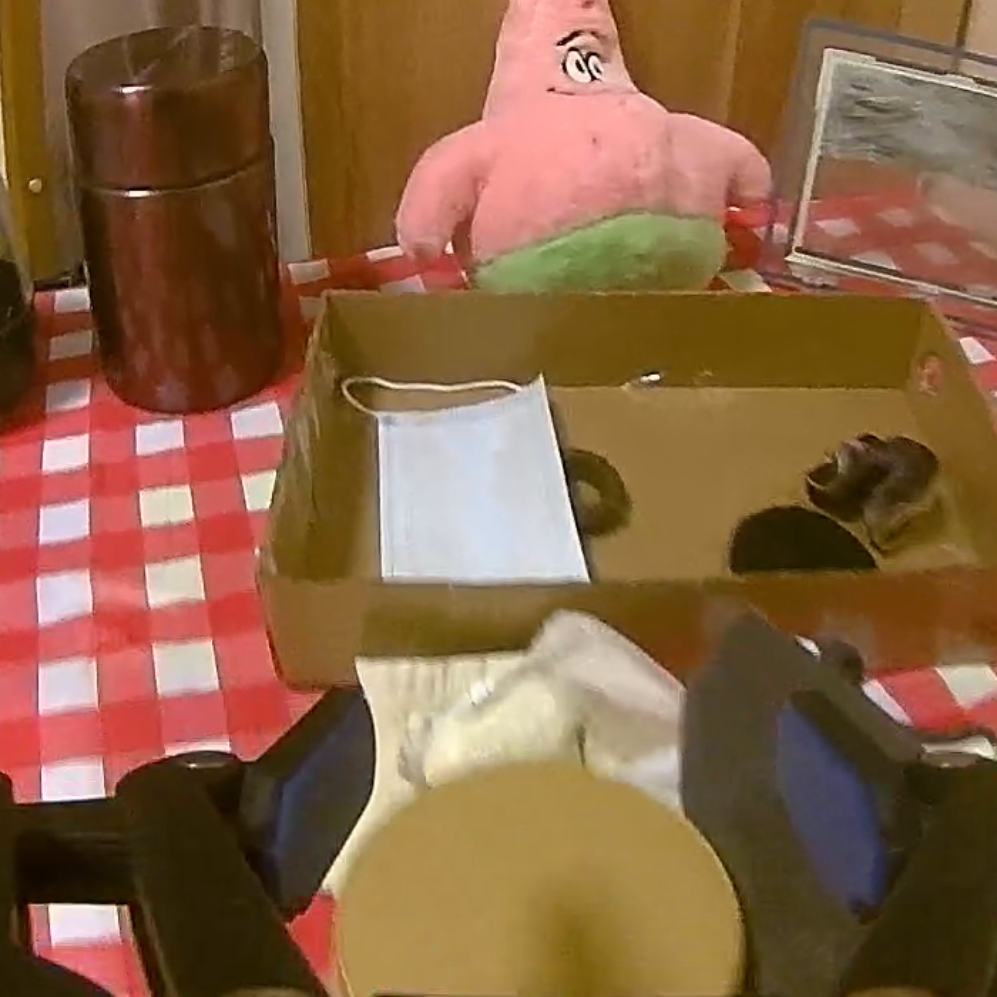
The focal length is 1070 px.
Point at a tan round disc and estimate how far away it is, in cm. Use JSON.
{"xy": [539, 899], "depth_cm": 22.5}
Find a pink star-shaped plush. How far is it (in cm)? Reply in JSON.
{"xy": [588, 151], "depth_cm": 56.4}
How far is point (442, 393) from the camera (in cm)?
57.8
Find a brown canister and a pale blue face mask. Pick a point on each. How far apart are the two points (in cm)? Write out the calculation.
Brown canister: at (175, 215), depth ≈ 49.8 cm
Pale blue face mask: at (474, 486), depth ≈ 51.5 cm
Difference in the image plane ≈ 20.3 cm
Depth difference = 51.5 - 49.8 = 1.7 cm
Total distance = sqrt(difference in the image plane^2 + depth difference^2) = sqrt(20.3^2 + 1.7^2) = 20.4 cm
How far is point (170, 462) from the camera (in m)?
0.532
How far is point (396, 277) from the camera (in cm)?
67.5
